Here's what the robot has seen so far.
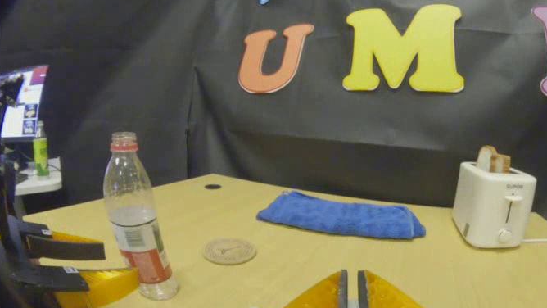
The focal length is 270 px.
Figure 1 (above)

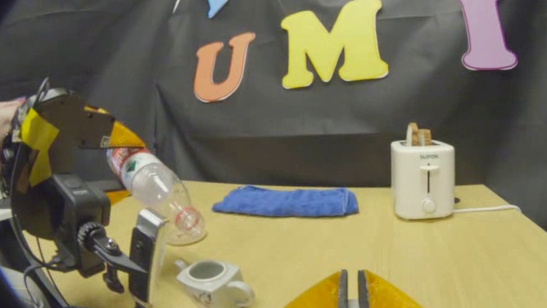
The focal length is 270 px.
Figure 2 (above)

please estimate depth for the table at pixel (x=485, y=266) I'd say 0.226 m.
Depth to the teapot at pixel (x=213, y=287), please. It's about 0.222 m away.
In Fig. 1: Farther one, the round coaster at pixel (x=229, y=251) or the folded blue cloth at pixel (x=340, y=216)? The more distant is the folded blue cloth.
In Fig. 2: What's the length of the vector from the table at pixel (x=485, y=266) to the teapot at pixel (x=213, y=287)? It's about 0.332 m.
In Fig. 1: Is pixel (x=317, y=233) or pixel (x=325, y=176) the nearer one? It's pixel (x=317, y=233).
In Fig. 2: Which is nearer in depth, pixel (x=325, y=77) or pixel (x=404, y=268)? Going with pixel (x=404, y=268).
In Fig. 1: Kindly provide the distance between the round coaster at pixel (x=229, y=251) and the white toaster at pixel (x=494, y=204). It comes to 0.467 m.
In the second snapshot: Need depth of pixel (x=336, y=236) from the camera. Estimated at 0.438 m.
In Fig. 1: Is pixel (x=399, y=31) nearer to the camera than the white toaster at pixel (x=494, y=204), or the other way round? The white toaster at pixel (x=494, y=204) is closer to the camera.
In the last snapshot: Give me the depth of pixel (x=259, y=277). Maybe 0.327 m.
